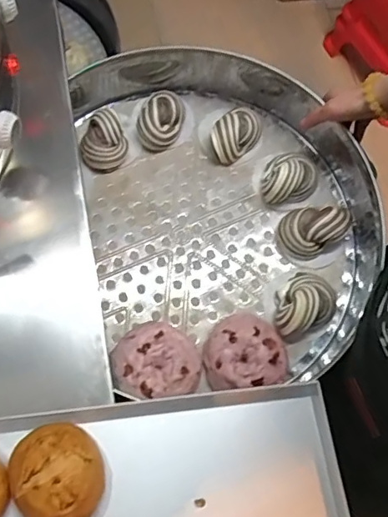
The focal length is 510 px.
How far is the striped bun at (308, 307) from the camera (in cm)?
67.1
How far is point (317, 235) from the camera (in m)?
0.688
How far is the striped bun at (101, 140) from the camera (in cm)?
75.1
